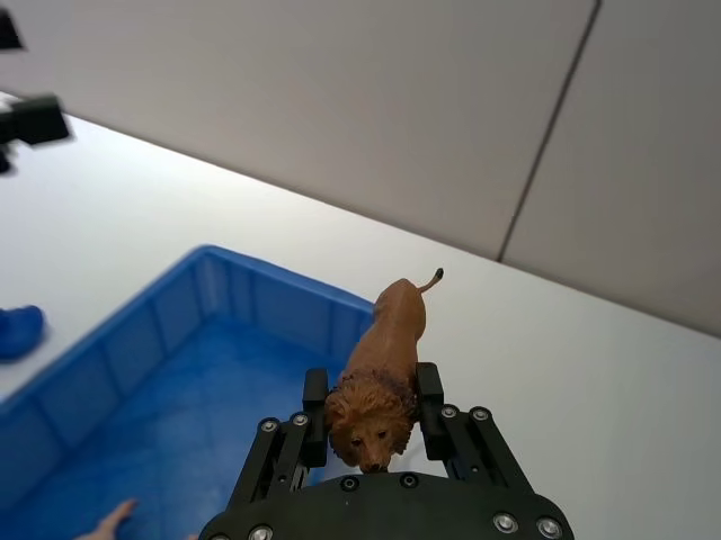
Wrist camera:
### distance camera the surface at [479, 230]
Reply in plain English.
Maybe 52.1 centimeters.

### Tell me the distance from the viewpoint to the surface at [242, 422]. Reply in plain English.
32.8 centimeters from the camera.

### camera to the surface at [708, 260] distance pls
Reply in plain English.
About 43.0 centimeters.

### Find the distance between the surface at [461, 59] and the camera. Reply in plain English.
Roughly 42.6 centimeters.

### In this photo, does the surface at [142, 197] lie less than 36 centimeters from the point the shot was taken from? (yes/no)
no

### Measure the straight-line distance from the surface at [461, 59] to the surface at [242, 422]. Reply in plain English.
Close to 38.1 centimeters.

